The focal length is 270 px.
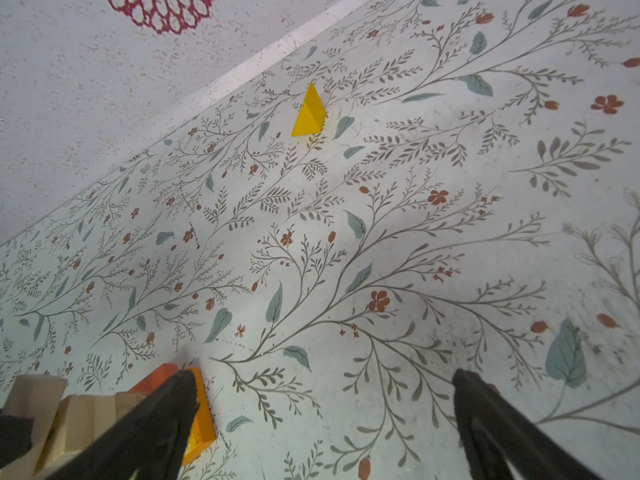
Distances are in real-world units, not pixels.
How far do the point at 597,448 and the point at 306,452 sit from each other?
0.510ft

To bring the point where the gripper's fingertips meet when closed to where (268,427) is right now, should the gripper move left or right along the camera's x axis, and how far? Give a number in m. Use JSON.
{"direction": "left", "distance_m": 0.038}

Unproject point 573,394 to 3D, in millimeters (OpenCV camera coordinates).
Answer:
(130, 74, 137)

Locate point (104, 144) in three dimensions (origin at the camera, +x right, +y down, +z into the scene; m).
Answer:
(-0.404, -0.169, 0.508)

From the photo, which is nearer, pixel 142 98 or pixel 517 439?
pixel 517 439

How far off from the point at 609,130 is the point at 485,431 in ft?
0.714

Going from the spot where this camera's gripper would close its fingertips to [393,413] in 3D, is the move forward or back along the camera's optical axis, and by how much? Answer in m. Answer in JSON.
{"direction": "forward", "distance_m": 0.072}

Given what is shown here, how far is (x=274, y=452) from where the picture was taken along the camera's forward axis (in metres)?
0.188

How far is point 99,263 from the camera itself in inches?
15.23

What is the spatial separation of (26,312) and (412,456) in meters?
0.561

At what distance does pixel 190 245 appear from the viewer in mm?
318

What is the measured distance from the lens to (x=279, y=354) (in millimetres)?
215

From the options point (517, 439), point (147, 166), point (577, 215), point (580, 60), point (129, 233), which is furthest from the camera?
point (147, 166)

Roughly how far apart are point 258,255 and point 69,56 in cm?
43.2

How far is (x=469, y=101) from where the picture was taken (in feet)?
0.767

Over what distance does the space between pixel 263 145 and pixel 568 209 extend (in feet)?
0.983

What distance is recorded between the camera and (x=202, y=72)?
1.476 ft

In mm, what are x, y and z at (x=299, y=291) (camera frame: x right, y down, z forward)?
(-18, 41, 231)

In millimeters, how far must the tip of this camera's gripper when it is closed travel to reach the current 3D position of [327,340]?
110

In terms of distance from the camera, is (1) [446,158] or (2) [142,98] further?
(2) [142,98]

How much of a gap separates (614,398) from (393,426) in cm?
11.1

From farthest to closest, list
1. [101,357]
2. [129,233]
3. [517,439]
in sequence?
[129,233] > [101,357] > [517,439]

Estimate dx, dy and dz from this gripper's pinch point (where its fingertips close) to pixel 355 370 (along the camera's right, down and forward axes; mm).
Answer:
(24, 35, 91)

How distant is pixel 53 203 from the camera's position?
57.9cm

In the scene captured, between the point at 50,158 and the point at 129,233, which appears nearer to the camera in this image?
the point at 129,233

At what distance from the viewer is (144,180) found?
432 mm

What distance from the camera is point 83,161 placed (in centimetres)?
52.4
